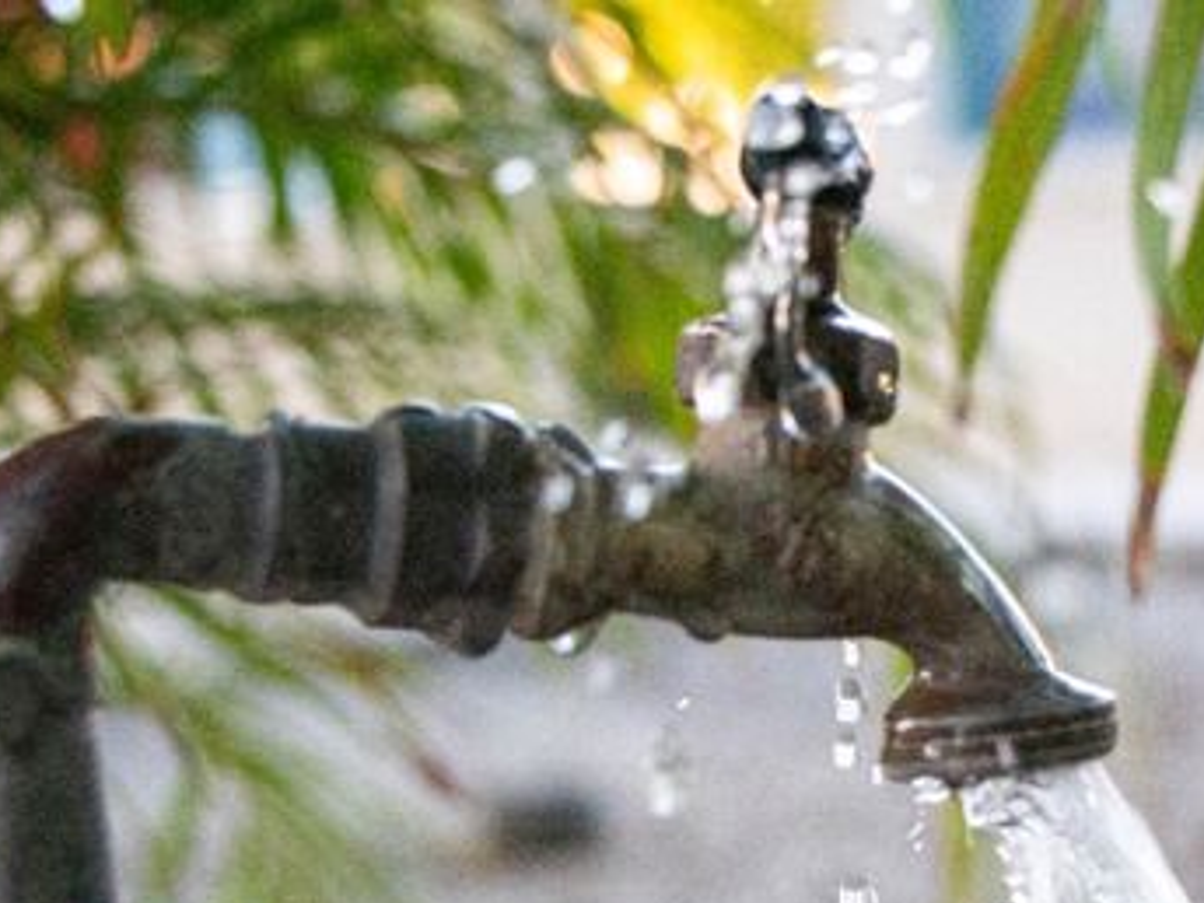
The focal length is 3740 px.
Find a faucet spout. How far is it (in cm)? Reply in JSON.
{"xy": [813, 498], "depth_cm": 45.9}
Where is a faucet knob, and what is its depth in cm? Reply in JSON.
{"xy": [806, 152], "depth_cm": 44.0}
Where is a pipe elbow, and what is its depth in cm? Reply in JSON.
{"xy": [36, 530], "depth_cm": 43.5}
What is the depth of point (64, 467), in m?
0.434
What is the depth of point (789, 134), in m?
0.439
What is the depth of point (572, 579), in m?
0.451
